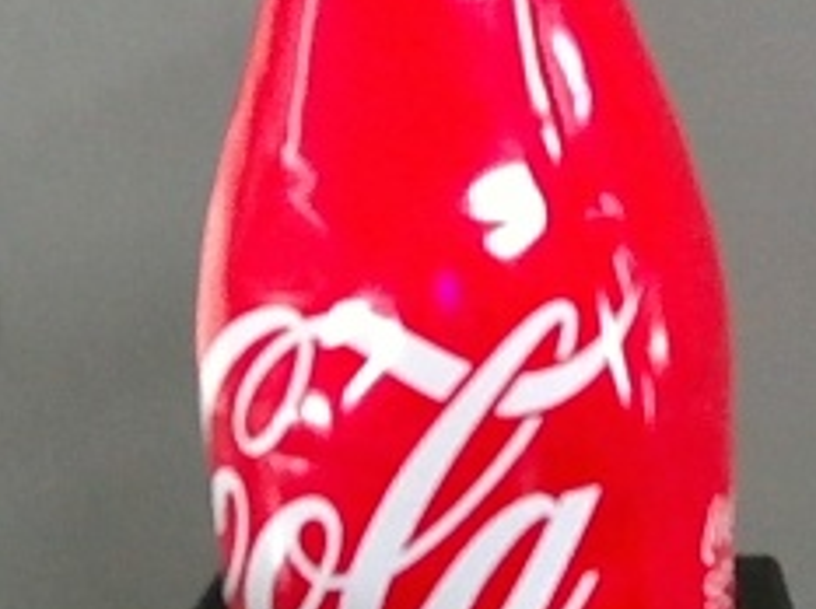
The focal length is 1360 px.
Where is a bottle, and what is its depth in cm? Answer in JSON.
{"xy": [464, 351], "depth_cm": 10.8}
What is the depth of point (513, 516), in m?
0.110
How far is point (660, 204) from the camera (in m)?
0.118
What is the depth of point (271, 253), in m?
0.114
